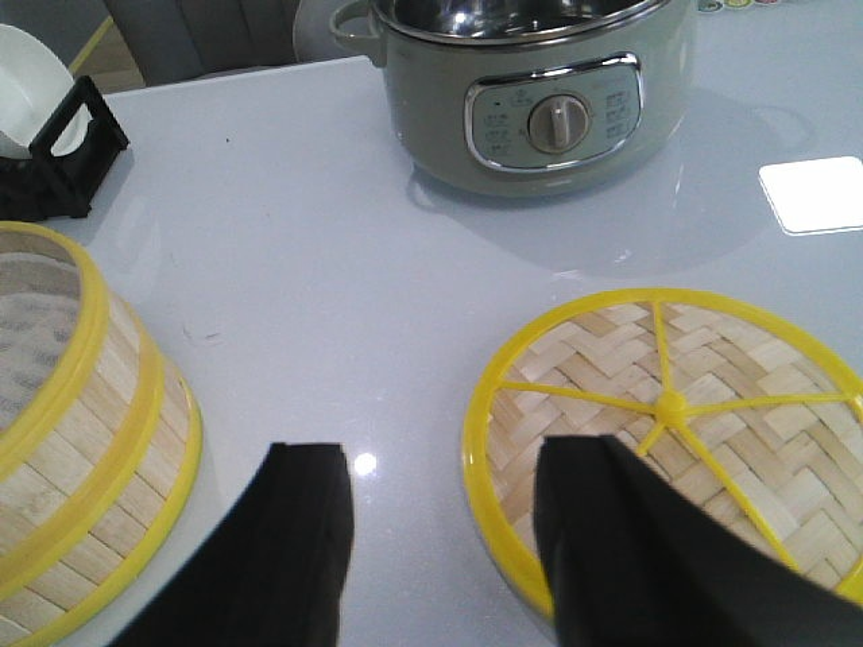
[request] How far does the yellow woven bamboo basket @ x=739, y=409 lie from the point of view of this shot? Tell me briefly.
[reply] Depth: 0.343 meters.
